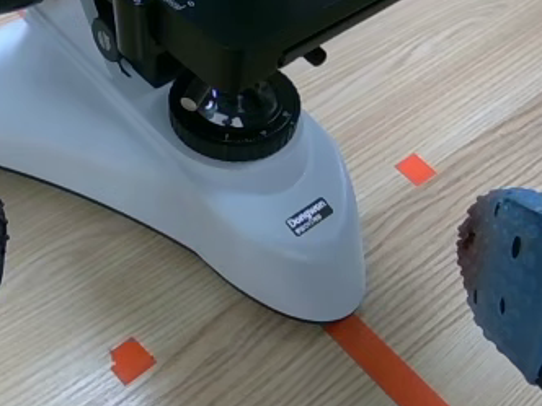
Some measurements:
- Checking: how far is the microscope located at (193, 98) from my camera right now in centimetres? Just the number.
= 30.8
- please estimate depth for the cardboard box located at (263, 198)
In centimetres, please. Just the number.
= Not in this picture
